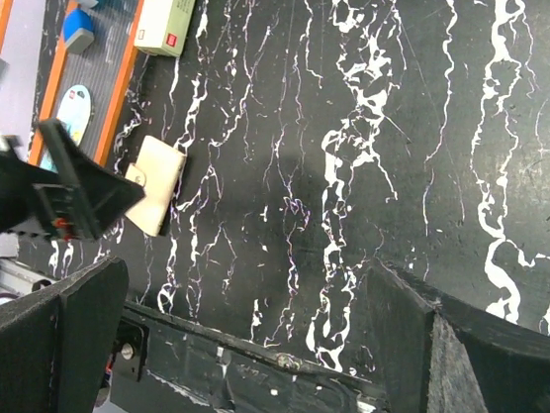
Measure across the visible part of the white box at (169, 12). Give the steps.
Actual span ~ 6.0 cm
Edge pixels: (143, 6), (190, 18)
Span in pixels = sqrt((190 - 143)**2 + (18 - 6)**2) = 49 px
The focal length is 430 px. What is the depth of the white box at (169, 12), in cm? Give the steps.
Distance = focal length * actual span / span in pixels = 430 * 6.0 / 49 = 52.7 cm
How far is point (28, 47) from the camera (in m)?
0.725
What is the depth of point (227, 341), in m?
0.456
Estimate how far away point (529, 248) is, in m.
0.302
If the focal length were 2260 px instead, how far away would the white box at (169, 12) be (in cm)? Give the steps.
Distance = focal length * actual span / span in pixels = 2260 * 6.0 / 49 = 276.7 cm
